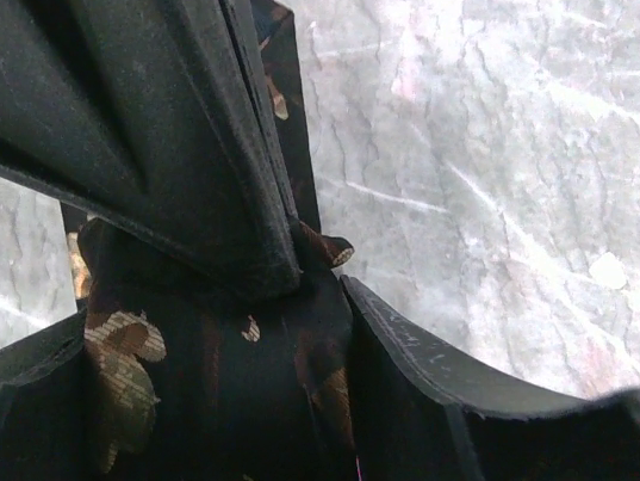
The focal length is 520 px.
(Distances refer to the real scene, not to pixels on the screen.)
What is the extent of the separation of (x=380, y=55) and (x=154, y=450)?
130 millimetres

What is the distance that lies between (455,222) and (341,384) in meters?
0.072

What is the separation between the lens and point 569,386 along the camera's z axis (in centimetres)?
15.6

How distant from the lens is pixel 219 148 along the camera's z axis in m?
0.087

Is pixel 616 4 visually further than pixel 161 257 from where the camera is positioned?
Yes

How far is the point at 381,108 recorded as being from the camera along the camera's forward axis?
16.2 cm

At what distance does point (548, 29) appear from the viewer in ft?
0.546

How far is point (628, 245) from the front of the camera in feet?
0.527

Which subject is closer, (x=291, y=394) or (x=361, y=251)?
(x=291, y=394)

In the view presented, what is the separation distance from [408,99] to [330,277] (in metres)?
0.071

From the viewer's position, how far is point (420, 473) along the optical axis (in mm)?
74

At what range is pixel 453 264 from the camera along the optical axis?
158mm

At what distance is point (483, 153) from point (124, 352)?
120 mm

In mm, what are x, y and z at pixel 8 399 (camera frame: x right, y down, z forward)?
(-40, 20, 62)

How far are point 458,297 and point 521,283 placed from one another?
1.9cm

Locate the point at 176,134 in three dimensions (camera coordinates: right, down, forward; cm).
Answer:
(-2.4, -1.8, 8.5)

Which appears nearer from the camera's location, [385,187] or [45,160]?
[45,160]

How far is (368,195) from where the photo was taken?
159 millimetres

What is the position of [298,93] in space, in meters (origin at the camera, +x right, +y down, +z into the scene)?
(-0.007, -0.046, 0.160)

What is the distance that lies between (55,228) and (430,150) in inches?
4.72

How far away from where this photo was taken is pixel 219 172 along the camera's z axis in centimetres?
9.1
